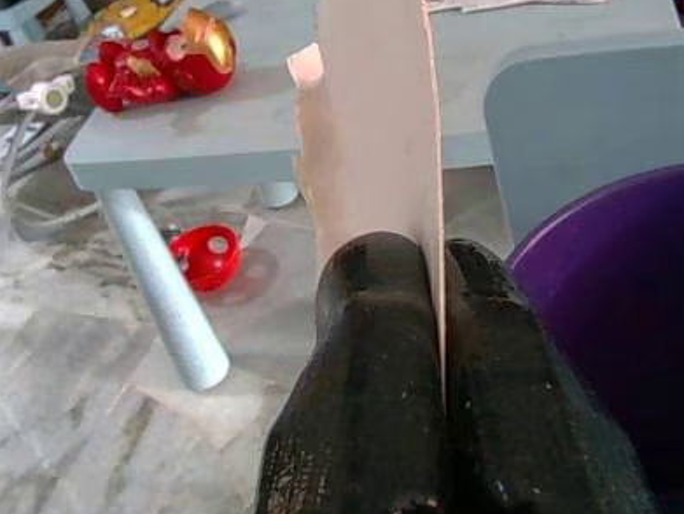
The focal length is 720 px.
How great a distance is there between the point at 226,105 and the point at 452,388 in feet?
2.693

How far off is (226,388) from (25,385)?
1.218ft

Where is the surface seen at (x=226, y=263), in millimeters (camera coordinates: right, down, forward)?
(-205, 10, 1279)

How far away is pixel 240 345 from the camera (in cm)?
119.6

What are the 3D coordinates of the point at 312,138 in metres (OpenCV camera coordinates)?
(-0.007, -0.026, 0.157)

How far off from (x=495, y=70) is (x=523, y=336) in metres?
0.418

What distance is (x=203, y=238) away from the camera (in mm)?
1318

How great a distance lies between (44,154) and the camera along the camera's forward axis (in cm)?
168.5

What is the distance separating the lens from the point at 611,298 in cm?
44.0

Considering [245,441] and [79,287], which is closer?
[245,441]

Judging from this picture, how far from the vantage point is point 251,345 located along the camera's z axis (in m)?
1.190

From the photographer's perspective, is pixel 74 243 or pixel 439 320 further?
pixel 74 243

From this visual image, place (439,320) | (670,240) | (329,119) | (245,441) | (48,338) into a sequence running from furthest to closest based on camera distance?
(48,338), (245,441), (670,240), (329,119), (439,320)

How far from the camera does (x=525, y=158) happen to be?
0.485m

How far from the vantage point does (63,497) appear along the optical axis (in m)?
1.067

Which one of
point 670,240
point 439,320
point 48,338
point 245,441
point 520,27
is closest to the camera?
point 439,320

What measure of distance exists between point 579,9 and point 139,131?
0.547 m

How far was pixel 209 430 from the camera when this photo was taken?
43.04 inches

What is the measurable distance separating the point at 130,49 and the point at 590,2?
560 mm

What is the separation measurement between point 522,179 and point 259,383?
28.73 inches

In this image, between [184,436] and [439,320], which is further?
[184,436]

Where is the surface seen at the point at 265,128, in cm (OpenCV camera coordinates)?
(-8.6, -14.5, 79.6)

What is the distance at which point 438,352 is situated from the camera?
0.233 feet
